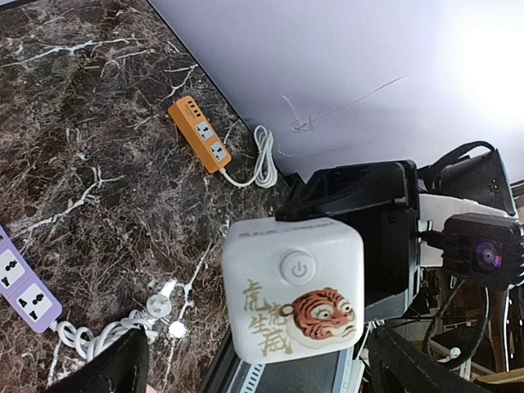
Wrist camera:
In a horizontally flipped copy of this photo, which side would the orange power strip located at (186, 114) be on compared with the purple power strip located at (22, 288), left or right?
left
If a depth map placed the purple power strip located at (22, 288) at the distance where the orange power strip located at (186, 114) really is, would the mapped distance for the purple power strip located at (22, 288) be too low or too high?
too high
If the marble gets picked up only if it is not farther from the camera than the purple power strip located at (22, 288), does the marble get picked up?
no
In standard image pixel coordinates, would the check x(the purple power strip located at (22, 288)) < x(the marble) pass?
yes
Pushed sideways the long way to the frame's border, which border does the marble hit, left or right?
right
